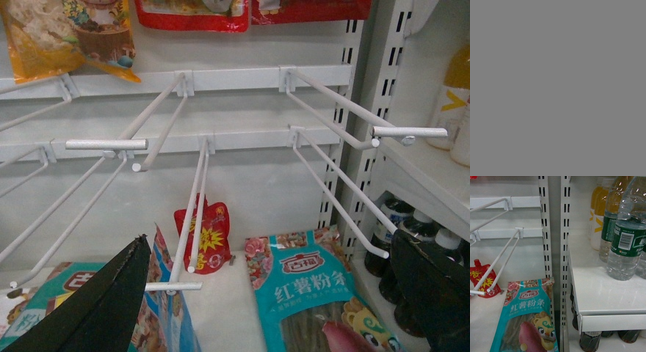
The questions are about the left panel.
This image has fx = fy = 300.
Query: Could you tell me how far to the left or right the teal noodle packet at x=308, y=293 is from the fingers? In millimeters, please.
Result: 102 mm right
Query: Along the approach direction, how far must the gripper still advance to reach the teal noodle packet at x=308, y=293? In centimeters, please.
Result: 24.7 cm
